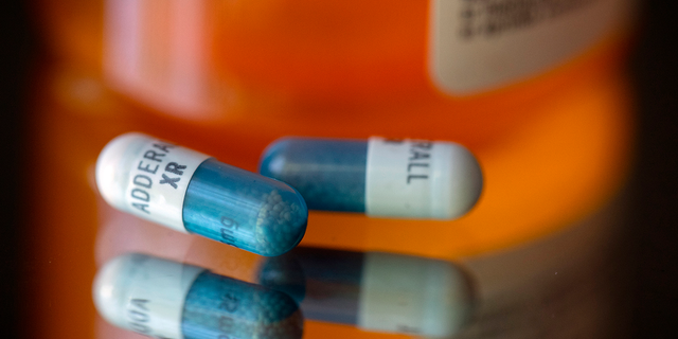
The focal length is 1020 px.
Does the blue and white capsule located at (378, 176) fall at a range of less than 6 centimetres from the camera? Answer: No.
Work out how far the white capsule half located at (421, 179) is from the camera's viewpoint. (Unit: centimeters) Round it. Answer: 8 centimetres.
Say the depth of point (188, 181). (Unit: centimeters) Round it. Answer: 8 centimetres.
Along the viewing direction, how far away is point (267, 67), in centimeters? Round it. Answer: 10 centimetres.
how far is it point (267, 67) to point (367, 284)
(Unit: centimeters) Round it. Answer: 3 centimetres.
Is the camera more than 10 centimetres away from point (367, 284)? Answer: No.
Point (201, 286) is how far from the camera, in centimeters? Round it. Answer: 7 centimetres.
